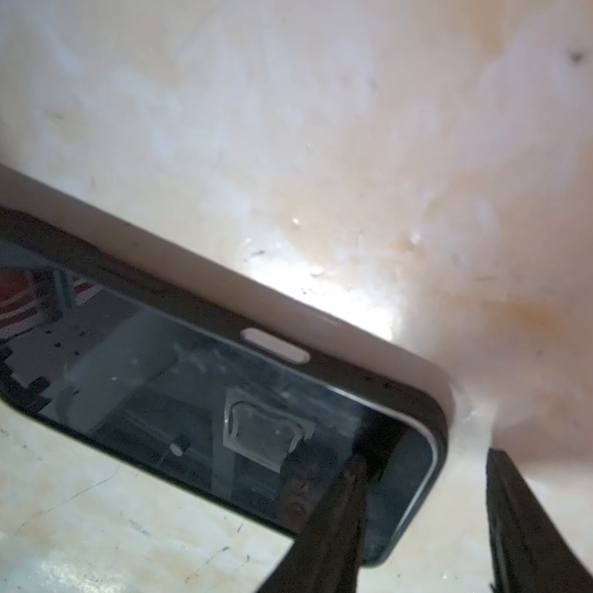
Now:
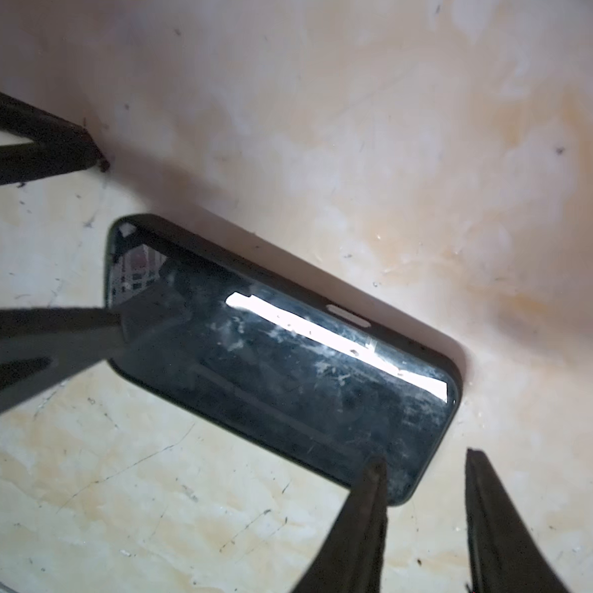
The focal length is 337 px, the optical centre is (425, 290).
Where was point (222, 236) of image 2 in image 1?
[90, 231]
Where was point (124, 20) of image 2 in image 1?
out of view
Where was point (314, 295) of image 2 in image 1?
[223, 314]
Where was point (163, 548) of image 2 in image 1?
[127, 576]
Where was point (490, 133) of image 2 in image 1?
[452, 35]
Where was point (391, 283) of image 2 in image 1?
[326, 289]
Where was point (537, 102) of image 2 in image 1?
out of view
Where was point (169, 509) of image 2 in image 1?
[122, 541]
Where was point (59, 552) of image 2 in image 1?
[27, 574]
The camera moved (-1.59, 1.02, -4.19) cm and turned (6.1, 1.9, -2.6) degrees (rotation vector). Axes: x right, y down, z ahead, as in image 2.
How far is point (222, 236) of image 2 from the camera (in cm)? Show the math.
Match in image 1: (90, 231)
Lens distortion: small
Without the rotation = (90, 231) rotated by (-6.1, -1.9, 2.6) degrees = (75, 250)
Disparity in x = 75 - 222 = -147 px
Pixels from centre = 75 - 425 = -350 px
Depth = (focal length · move right - pixels from centre · move ahead) / disparity = (337 · (-1.59) - (-350) · (-4.19)) / (-147) = (-535.83 - 1466.5) / (-147) = -2002.33 / (-147) = 13.6 cm
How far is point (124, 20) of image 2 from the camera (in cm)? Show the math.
Match in image 1: out of view, so can't triangulate
Depth by eye ≈ 11.7 cm
